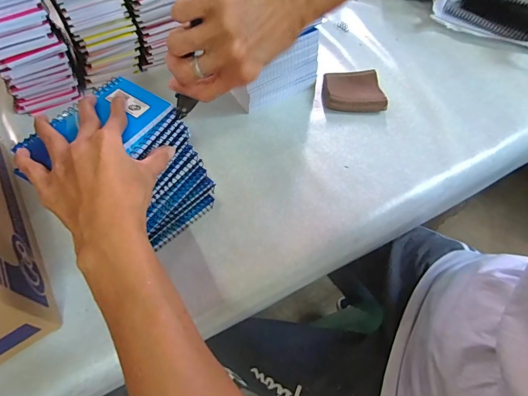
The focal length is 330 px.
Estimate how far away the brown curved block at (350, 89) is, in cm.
53.5
